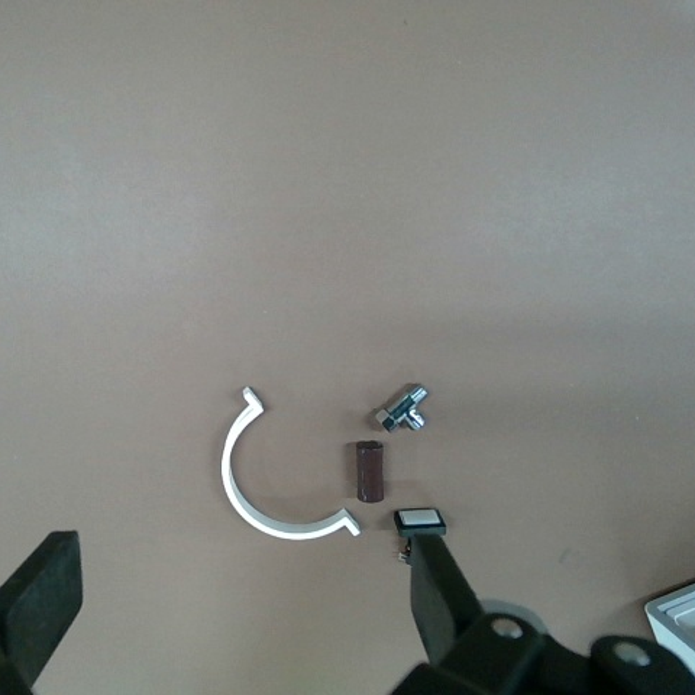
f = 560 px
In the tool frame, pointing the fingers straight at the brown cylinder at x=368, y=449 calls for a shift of 4.0 in right and 3.0 in down.
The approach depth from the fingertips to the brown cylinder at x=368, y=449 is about 16.6 in.
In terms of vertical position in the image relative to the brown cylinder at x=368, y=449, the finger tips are further down.
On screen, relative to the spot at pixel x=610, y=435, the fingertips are lower.
